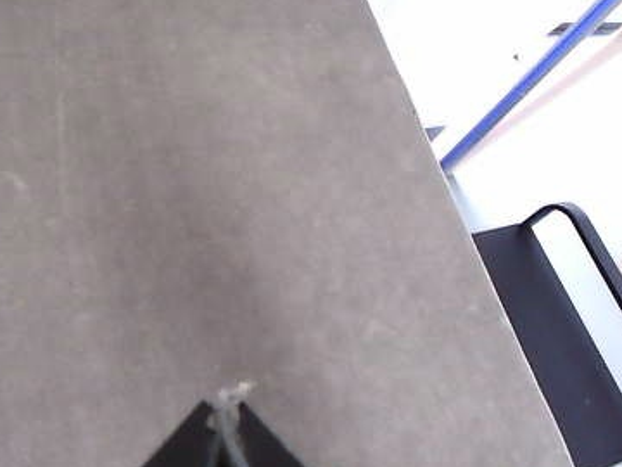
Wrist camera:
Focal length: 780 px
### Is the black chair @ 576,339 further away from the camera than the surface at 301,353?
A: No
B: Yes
B

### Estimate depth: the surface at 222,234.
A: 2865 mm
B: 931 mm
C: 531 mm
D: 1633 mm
C

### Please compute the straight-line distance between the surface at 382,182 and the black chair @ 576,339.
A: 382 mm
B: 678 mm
B

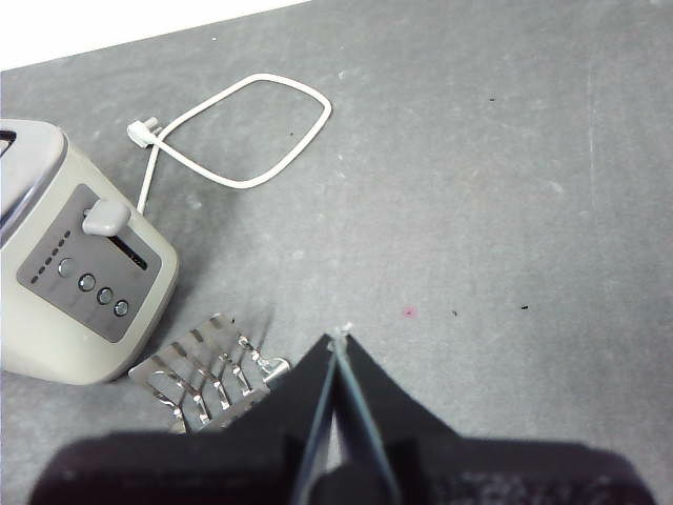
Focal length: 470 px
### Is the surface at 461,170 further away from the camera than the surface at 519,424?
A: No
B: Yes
B

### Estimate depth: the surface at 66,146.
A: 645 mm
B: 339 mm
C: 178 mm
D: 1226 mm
B

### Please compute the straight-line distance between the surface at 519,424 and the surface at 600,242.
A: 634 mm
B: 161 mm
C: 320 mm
B

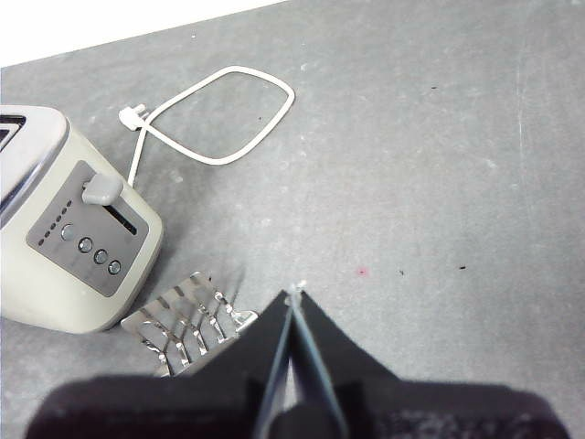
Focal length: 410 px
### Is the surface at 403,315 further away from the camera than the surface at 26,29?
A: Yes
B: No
B

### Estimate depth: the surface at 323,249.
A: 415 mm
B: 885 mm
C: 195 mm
A

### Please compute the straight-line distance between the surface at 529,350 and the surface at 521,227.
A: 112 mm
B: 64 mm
A

